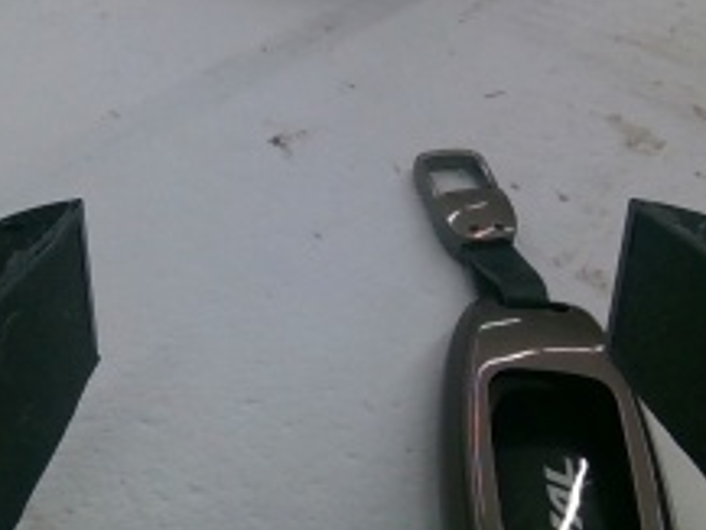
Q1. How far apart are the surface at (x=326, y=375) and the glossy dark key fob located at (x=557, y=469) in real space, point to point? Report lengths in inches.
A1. 2.1 inches

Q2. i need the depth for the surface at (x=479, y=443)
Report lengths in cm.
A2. 14.1 centimetres

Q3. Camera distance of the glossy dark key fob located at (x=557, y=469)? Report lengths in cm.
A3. 14.7 centimetres

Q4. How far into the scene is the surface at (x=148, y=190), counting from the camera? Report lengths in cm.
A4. 20.5 centimetres

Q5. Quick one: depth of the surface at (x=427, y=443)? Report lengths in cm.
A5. 15.7 centimetres

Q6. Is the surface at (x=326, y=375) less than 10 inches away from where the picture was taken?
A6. yes

